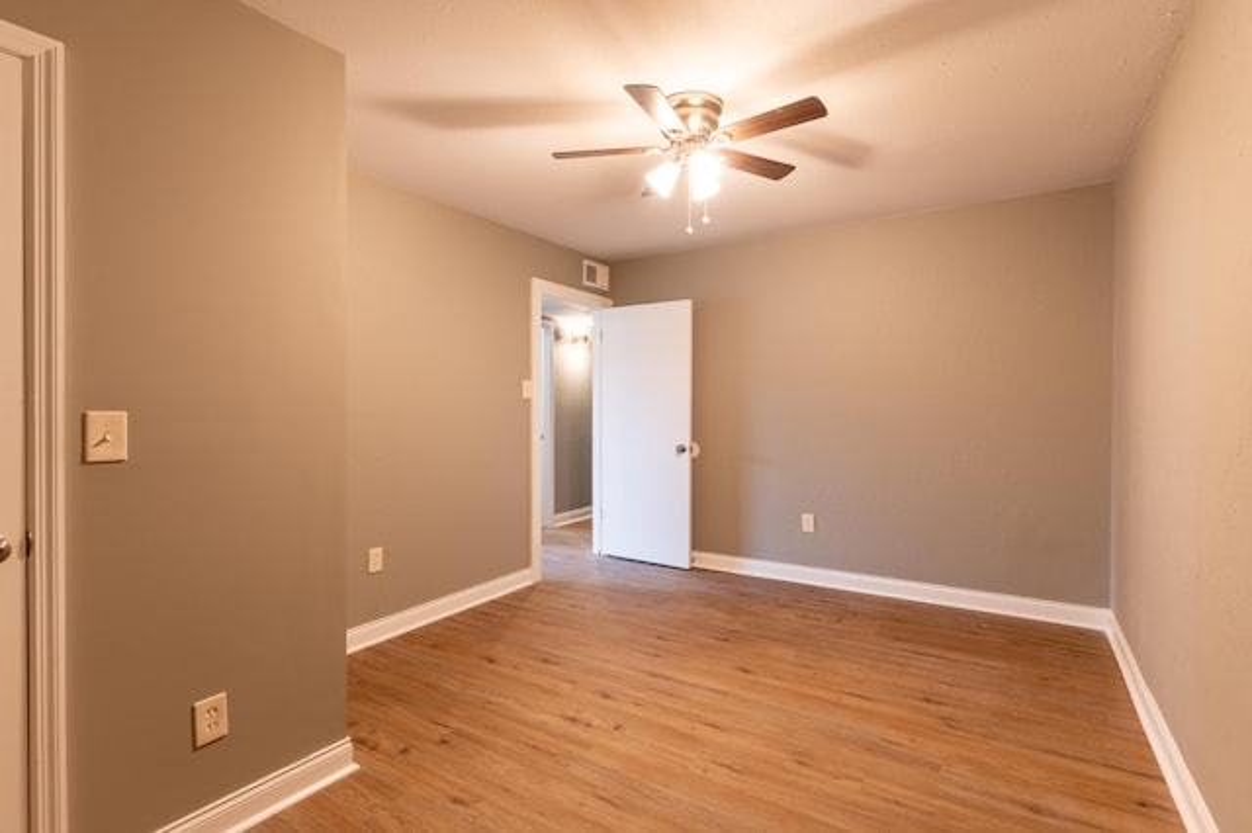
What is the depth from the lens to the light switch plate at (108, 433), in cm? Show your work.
Opposite edges: (105, 410), (105, 463)
True size across the view ≈ 12.8 cm
Size in pixels = 463 − 410 = 53 px
Focal length ≈ 620 px
Depth = focal length × true size ÷ size in pixels = 620 × 12.8 ÷ 53 = 149.7 cm
